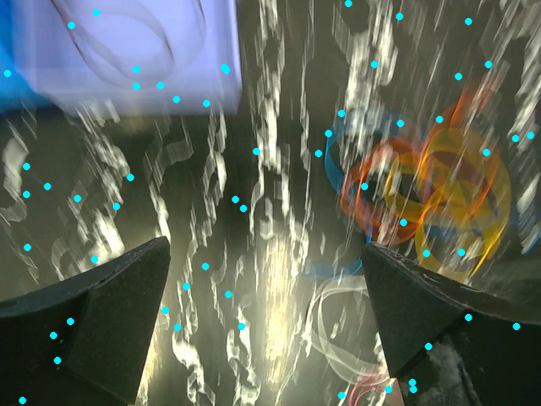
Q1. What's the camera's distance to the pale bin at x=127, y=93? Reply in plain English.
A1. The pale bin at x=127, y=93 is at a depth of 28.1cm.

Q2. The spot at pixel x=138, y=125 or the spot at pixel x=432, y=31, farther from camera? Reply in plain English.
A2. Comparing how far the spot at pixel x=138, y=125 and the spot at pixel x=432, y=31 are from the camera, the farther is the spot at pixel x=432, y=31.

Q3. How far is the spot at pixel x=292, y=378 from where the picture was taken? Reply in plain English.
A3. Measured from the camera, the spot at pixel x=292, y=378 is 35.2cm away.

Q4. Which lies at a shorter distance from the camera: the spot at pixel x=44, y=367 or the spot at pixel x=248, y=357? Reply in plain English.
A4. Of the spot at pixel x=44, y=367 and the spot at pixel x=248, y=357, nearest the camera position is the spot at pixel x=44, y=367.

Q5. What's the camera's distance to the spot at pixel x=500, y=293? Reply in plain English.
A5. The distance from the camera to the spot at pixel x=500, y=293 comes out to 39.4cm.

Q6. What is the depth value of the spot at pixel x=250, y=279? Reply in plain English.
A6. Looking through the camera, the spot at pixel x=250, y=279 is about 34.9cm away.

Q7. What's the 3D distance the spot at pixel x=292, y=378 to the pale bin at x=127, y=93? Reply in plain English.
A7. The estimated distance from the pale bin at x=127, y=93 to the spot at pixel x=292, y=378 is 32.6cm.

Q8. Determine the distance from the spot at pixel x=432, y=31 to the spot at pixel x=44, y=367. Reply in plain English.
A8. A string stretched from the spot at pixel x=432, y=31 to the spot at pixel x=44, y=367 would measure 47.4cm.

